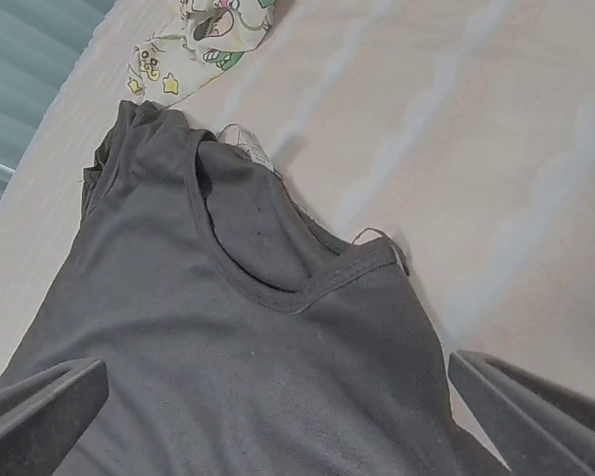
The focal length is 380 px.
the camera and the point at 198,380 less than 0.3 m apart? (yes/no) yes
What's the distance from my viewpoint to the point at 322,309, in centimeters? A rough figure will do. 17 cm
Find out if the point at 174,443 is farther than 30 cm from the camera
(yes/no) no
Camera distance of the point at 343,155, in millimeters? 203 mm
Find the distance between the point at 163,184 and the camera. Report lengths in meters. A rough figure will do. 0.29 m
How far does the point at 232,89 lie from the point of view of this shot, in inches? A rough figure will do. 12 in
